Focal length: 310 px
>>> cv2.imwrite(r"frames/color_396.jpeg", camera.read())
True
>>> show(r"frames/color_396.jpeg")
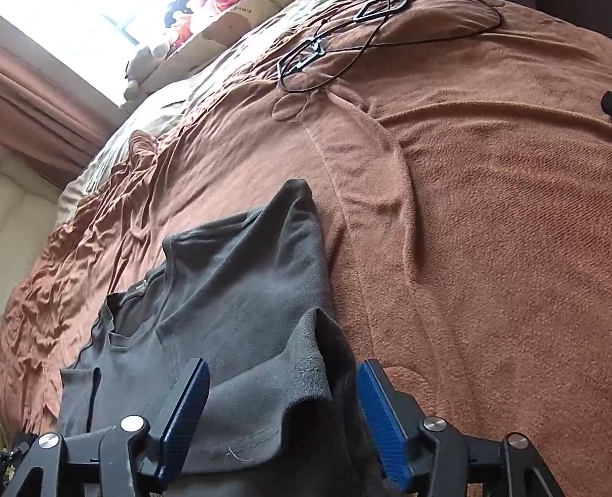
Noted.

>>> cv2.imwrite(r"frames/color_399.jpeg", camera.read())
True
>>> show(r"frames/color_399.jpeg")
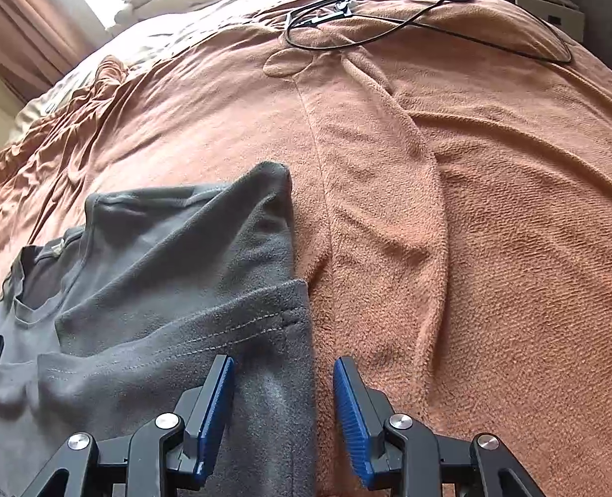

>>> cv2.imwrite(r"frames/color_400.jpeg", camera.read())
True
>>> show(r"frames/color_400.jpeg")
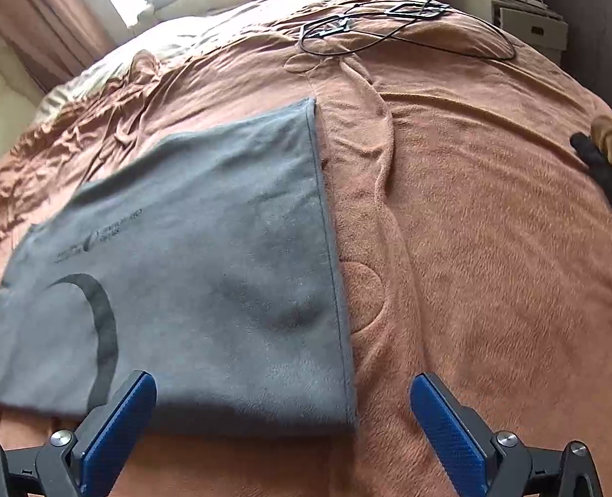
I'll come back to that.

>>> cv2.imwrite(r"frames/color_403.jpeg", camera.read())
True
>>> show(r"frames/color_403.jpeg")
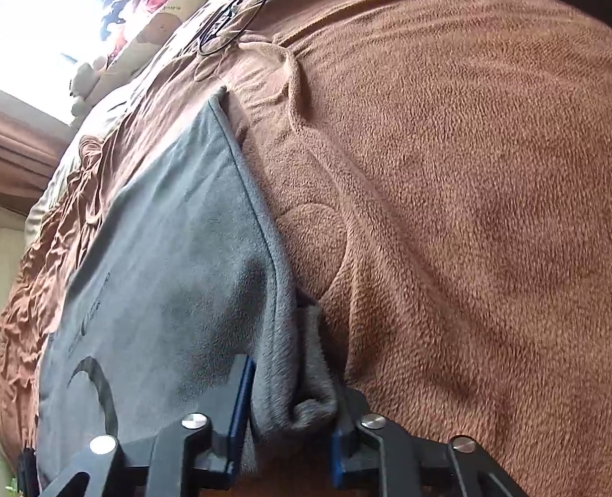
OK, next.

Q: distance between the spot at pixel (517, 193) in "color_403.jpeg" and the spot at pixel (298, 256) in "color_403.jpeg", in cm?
10.5 cm.

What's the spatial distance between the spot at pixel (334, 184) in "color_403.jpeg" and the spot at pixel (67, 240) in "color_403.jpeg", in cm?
70.0 cm.

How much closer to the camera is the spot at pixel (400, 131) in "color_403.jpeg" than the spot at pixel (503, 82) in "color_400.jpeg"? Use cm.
14.3 cm.

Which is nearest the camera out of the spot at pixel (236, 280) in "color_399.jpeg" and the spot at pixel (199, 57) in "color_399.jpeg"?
The spot at pixel (236, 280) in "color_399.jpeg".

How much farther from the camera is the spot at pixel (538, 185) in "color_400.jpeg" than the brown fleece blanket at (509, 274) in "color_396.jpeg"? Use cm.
5.9 cm.

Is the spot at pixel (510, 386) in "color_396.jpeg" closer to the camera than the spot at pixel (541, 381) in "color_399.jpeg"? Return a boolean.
False

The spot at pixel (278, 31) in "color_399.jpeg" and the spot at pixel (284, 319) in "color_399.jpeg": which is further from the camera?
The spot at pixel (278, 31) in "color_399.jpeg".

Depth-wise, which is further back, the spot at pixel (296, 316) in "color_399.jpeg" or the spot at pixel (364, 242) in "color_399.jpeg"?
The spot at pixel (364, 242) in "color_399.jpeg".

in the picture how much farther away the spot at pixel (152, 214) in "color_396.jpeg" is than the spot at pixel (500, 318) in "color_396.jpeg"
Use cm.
34.4 cm.

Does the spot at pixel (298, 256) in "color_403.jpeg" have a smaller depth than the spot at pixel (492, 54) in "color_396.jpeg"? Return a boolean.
True

